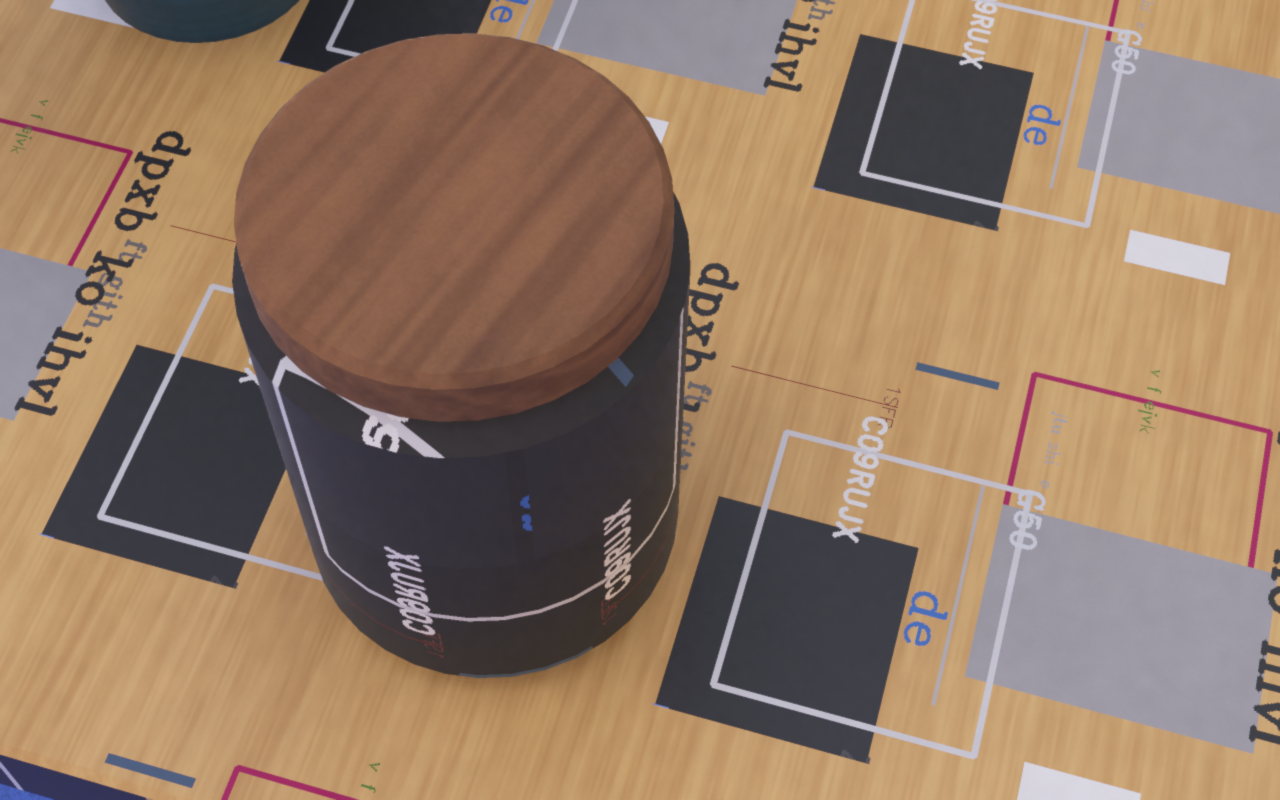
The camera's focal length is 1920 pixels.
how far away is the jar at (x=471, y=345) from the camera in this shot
0.332 metres
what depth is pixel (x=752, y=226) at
0.503 metres
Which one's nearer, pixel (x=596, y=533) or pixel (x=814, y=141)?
pixel (x=596, y=533)
